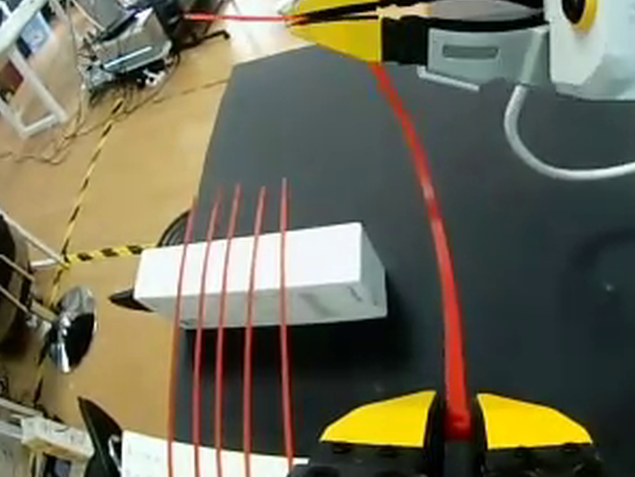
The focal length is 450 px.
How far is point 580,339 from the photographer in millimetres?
408

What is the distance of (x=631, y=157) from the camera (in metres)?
0.478

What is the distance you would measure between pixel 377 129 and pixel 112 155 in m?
2.052

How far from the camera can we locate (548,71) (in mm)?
183

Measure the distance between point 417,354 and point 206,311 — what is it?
0.245m

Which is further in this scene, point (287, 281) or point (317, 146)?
point (317, 146)

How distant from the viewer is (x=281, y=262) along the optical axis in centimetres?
45.0

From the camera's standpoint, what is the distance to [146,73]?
245.7cm

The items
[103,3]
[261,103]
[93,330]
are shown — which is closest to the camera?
[261,103]

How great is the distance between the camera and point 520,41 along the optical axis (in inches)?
7.12

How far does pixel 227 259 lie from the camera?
0.474 meters

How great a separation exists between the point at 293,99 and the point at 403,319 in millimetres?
426

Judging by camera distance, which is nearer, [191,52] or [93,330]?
[93,330]

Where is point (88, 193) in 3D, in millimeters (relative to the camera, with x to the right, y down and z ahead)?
(-1238, -199, 2180)

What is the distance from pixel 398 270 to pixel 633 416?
1.020 ft

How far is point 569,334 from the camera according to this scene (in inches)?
16.35

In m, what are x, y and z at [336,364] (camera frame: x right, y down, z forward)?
(0.016, 0.141, 0.498)
